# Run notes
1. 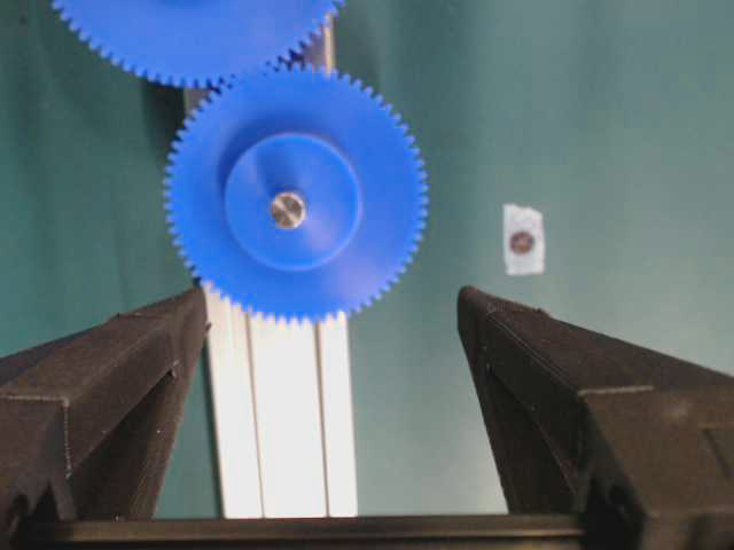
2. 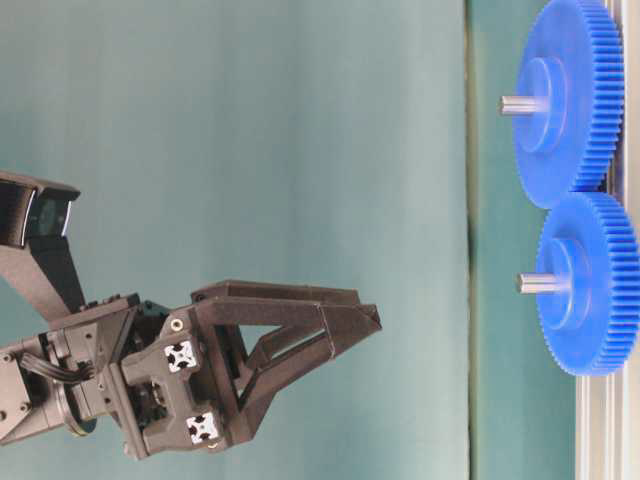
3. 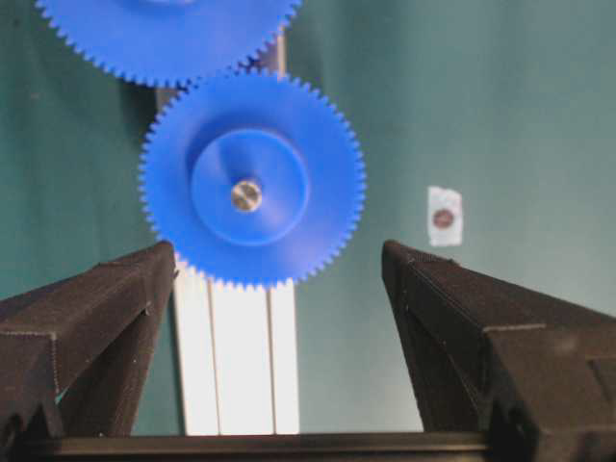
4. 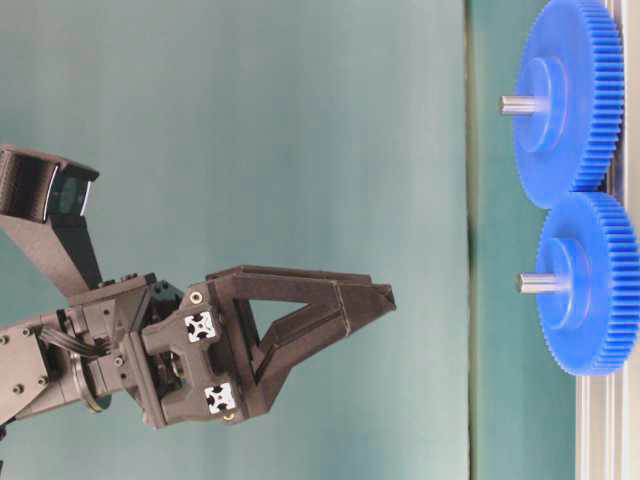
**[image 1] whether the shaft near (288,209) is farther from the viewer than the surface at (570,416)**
Yep

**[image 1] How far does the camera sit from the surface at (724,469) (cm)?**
The surface at (724,469) sits about 8.6 cm away.

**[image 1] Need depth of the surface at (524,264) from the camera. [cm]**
33.8 cm, roughly.

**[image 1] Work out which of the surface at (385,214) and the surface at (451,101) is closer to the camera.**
Going with the surface at (385,214).

